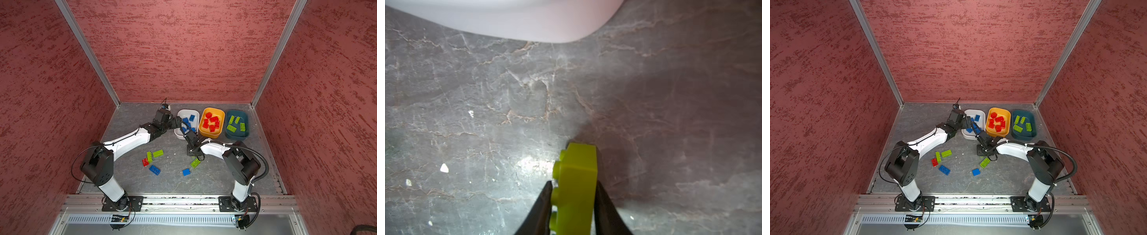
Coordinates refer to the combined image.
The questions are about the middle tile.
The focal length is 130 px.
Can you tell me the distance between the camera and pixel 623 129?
0.297 ft

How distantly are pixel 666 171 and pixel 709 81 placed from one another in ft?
0.193

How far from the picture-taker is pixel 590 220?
0.073 m

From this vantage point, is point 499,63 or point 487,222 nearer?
point 499,63

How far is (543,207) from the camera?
70 mm

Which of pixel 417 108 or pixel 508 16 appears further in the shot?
pixel 417 108

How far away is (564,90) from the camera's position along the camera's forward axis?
0.094m

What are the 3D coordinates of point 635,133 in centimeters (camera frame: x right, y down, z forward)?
(4.4, 1.2, 9.0)

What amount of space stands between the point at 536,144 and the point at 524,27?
0.080m

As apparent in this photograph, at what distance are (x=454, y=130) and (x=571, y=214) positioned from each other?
0.114 m

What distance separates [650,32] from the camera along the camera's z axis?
80mm

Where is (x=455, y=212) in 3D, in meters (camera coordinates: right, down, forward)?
(-0.110, 0.088, 0.126)

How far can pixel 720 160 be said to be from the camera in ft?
0.275

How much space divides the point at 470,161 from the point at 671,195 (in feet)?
0.523

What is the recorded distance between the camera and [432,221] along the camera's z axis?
0.433 ft

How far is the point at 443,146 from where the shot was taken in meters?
0.117

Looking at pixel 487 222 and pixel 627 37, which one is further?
pixel 487 222
